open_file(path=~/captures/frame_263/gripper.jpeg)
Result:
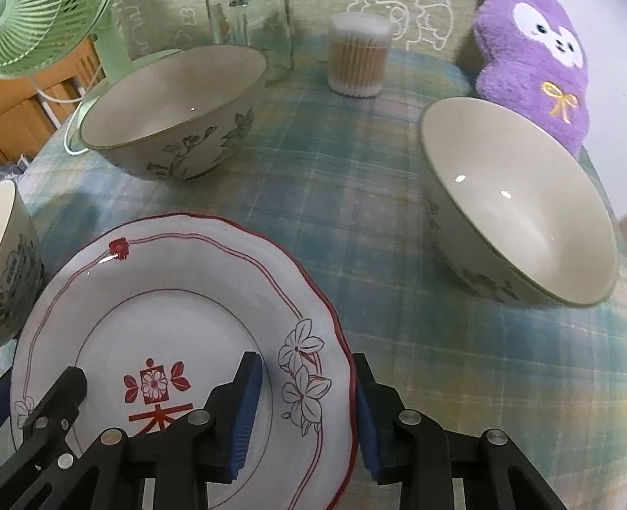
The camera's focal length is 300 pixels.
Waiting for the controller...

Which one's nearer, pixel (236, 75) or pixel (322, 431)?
pixel (322, 431)
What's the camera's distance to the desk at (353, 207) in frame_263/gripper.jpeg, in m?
0.179
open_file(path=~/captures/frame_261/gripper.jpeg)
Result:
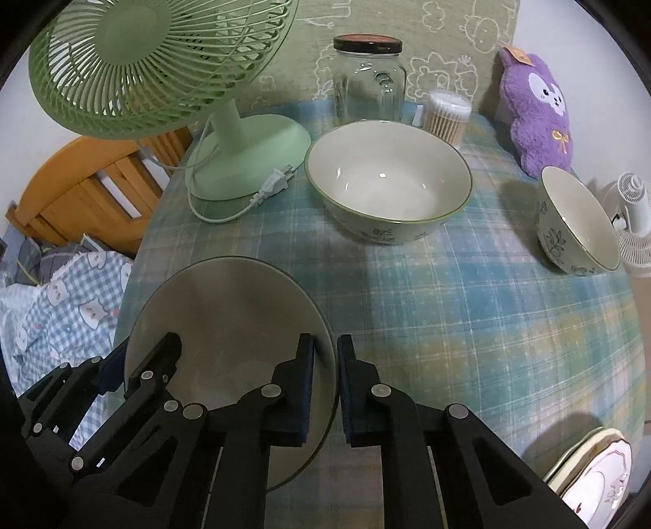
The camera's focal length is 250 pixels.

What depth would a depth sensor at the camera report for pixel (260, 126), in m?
0.284
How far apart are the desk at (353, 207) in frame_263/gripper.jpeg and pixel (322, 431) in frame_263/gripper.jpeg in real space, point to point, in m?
0.129
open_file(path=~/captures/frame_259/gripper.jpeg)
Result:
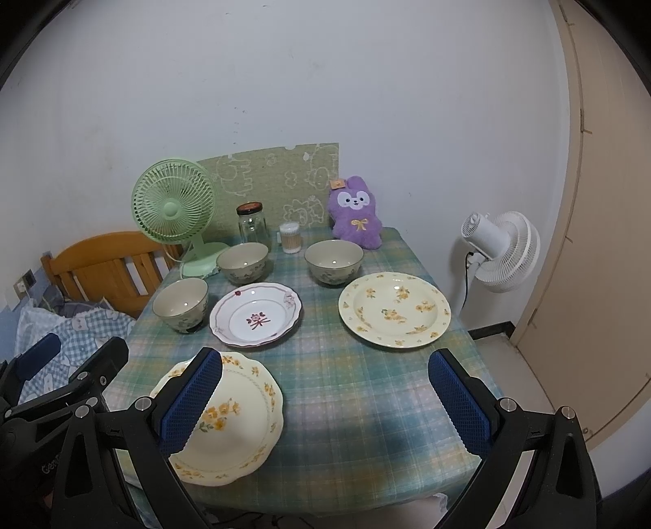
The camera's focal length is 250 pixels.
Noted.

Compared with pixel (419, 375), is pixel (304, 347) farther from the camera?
yes
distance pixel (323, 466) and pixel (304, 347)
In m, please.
0.203
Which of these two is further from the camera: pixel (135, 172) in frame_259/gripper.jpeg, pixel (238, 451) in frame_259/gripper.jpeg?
pixel (135, 172) in frame_259/gripper.jpeg
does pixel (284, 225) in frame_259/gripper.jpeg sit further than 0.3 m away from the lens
yes
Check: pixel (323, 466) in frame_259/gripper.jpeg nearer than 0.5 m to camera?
yes
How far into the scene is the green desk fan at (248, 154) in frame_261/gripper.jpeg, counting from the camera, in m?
0.257
